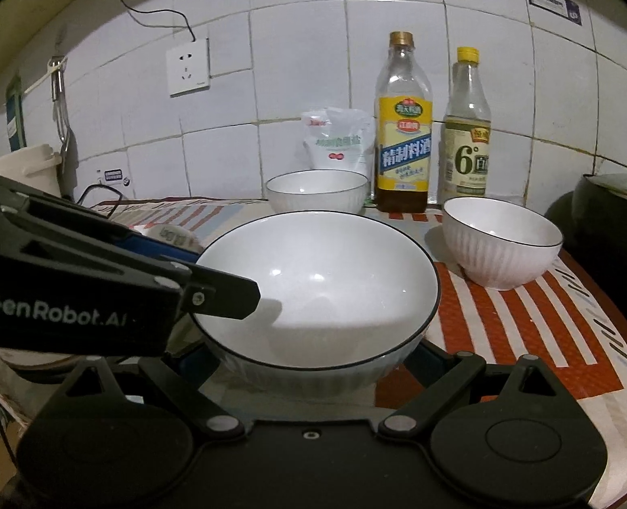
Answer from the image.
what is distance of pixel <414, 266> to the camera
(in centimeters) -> 14.7
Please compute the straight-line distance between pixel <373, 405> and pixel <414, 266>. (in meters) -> 0.078
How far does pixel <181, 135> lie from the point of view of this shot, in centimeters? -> 48.9
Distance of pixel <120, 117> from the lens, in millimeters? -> 486
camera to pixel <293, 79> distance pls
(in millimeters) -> 415
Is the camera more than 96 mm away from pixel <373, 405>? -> Yep
